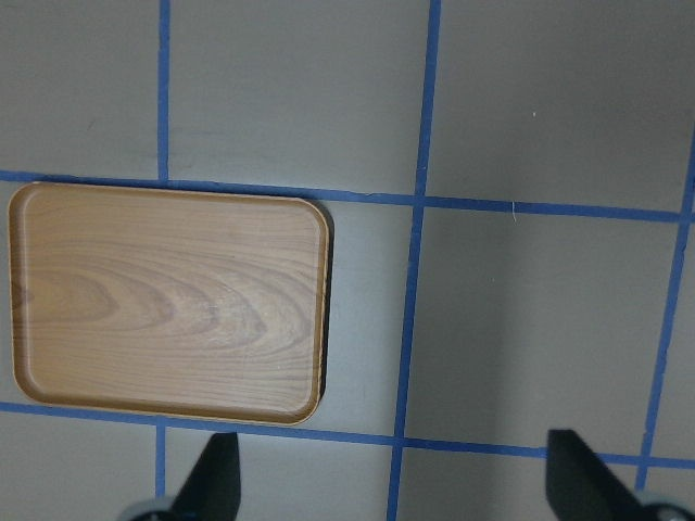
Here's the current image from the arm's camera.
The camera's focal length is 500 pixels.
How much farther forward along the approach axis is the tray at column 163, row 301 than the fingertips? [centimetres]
33.5 centimetres
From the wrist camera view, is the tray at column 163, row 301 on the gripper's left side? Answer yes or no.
yes
